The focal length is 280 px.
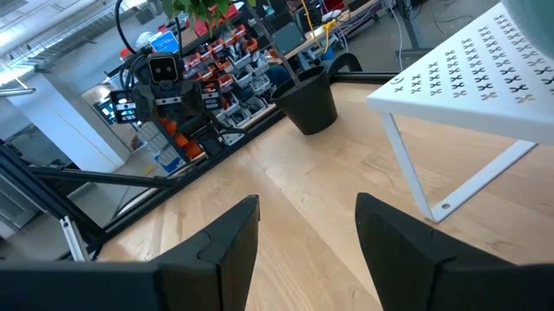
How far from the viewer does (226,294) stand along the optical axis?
64 millimetres

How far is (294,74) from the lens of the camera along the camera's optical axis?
0.556 metres

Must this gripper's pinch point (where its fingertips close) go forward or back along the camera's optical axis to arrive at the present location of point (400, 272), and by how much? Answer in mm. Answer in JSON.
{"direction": "back", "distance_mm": 35}

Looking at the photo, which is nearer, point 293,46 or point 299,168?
point 299,168

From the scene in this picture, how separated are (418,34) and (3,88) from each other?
18.101ft

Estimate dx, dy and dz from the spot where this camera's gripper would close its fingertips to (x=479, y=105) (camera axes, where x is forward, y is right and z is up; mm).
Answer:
(24, 86, 43)

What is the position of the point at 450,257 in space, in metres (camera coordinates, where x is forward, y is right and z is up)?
(0.060, 0.037, -0.022)

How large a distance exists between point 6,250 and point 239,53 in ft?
14.283

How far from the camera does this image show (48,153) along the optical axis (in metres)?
4.338

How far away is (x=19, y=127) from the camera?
416.9 centimetres

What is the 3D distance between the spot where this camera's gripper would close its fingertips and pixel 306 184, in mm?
314

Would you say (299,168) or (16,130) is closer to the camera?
(299,168)

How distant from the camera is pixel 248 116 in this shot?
2367mm

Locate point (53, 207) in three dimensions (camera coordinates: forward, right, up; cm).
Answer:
(62.4, -50.6, -11.5)

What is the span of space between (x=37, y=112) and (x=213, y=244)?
5.517 meters

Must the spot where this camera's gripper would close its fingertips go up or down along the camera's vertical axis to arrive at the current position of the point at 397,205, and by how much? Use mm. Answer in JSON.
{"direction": "down", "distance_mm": 33}

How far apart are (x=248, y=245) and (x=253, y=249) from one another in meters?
0.010

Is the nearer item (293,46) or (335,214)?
(335,214)

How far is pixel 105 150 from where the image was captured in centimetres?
453.5

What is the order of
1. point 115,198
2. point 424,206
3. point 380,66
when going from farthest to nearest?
point 115,198 > point 380,66 > point 424,206

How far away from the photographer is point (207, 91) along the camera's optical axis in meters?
0.523

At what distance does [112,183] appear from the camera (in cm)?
66.1

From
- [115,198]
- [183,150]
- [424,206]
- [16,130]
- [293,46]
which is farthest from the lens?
[16,130]

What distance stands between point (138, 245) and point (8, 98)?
16.920 feet

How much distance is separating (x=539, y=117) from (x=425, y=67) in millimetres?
103

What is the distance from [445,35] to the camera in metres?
2.739

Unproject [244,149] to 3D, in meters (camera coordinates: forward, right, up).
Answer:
(0.703, -0.084, 0.020)
